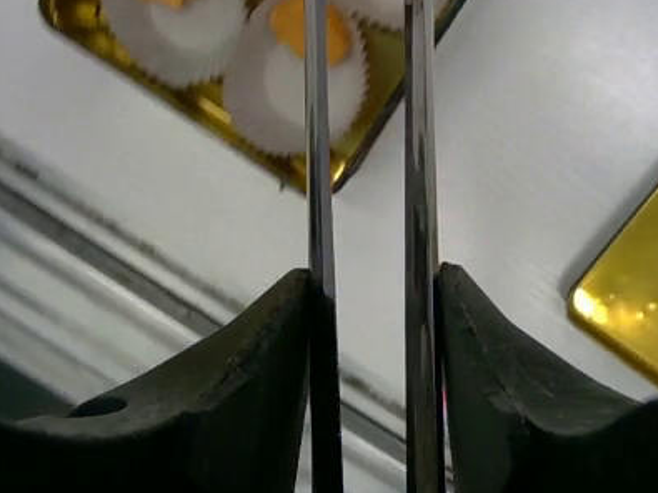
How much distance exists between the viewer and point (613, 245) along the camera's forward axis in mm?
338

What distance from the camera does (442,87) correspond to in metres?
0.338

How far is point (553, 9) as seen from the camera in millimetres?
316

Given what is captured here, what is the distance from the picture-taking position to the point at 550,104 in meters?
0.330

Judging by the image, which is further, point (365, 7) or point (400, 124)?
point (400, 124)

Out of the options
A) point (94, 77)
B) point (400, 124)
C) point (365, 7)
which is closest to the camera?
point (365, 7)

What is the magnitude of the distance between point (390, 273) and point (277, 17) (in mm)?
152

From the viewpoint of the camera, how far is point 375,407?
0.404 m

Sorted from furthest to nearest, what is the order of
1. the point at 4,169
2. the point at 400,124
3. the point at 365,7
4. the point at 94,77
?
the point at 4,169 → the point at 94,77 → the point at 400,124 → the point at 365,7

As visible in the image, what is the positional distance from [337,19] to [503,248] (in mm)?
152

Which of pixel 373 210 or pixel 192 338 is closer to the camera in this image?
pixel 373 210

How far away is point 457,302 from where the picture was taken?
0.379 ft

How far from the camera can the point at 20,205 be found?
0.412 metres

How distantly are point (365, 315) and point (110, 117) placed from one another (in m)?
0.184

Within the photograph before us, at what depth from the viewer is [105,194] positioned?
15.63 inches

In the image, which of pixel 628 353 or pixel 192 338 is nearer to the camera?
pixel 628 353

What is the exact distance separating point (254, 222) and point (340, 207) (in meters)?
0.051

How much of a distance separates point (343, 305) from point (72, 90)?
196 mm

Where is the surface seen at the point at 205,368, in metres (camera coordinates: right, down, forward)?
(-0.016, 0.016, 0.092)

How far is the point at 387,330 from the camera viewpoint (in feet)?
1.272

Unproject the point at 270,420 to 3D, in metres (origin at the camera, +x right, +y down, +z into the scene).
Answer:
(-0.008, 0.024, 0.094)

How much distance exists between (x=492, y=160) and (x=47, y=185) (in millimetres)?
259

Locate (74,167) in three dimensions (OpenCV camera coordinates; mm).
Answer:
(-147, -47, 396)
